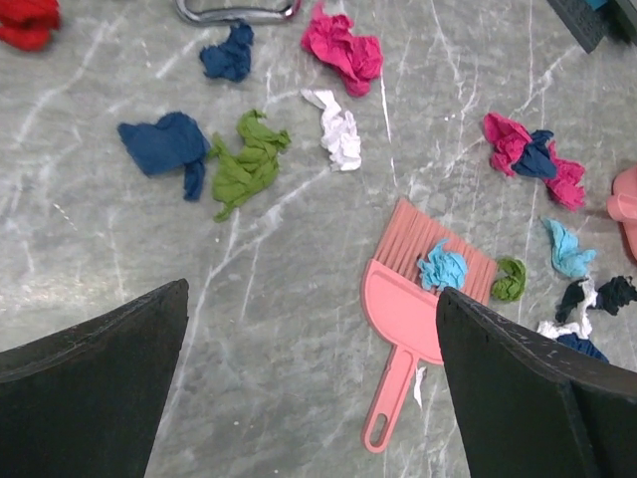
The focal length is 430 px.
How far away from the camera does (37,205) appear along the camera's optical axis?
26.9 cm

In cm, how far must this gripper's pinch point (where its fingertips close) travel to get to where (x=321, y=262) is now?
18.7

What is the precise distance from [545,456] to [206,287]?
0.256m

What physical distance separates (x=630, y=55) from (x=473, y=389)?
2.193 ft

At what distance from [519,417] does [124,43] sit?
337mm

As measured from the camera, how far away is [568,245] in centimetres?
43.2

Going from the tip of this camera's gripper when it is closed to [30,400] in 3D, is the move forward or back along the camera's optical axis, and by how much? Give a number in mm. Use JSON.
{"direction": "back", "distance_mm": 76}

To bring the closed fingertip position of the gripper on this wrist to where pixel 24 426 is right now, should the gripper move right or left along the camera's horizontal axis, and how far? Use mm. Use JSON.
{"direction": "left", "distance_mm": 47}

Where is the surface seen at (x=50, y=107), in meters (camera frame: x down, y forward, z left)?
(-0.086, 0.283, 0.175)

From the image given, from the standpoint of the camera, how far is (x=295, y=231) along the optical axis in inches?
13.11

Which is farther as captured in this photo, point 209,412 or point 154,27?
point 154,27

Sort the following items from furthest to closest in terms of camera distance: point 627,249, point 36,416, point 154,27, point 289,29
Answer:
1. point 627,249
2. point 289,29
3. point 154,27
4. point 36,416

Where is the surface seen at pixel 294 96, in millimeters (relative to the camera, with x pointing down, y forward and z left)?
(-118, 355, 20)

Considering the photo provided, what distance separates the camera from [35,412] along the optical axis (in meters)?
0.074

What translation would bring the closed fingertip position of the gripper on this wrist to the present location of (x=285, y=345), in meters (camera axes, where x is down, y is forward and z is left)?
(0.059, 0.164, 0.021)

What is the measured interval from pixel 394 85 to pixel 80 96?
0.851ft

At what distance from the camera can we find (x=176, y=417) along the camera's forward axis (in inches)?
10.92

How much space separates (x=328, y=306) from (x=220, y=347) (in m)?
0.087

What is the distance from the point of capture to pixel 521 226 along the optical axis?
42.8 centimetres

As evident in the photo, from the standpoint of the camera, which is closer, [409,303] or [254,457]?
[254,457]

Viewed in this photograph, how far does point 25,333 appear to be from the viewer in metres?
0.255

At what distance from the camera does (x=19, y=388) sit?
71 millimetres

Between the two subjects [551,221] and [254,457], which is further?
[551,221]

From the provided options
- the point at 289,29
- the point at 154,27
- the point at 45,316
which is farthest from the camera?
the point at 289,29

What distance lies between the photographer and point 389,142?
1.260 ft

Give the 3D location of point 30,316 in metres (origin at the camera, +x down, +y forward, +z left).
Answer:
(0.046, 0.257, 0.171)

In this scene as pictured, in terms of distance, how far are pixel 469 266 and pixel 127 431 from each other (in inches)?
13.03
